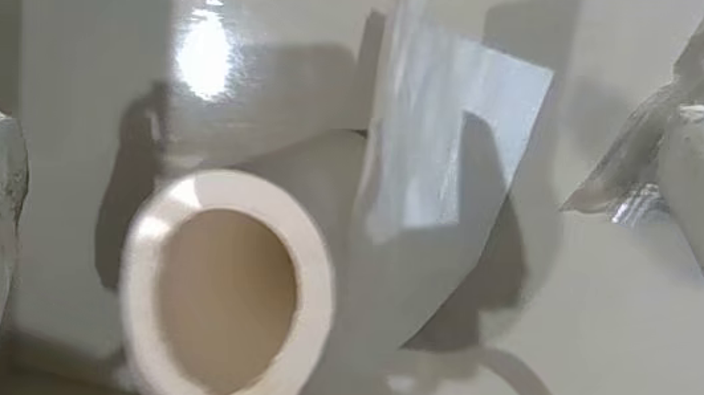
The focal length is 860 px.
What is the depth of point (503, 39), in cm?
27.1
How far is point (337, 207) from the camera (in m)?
0.210
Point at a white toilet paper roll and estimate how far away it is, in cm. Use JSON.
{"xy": [234, 241], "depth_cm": 21.1}
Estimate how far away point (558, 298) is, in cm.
27.7
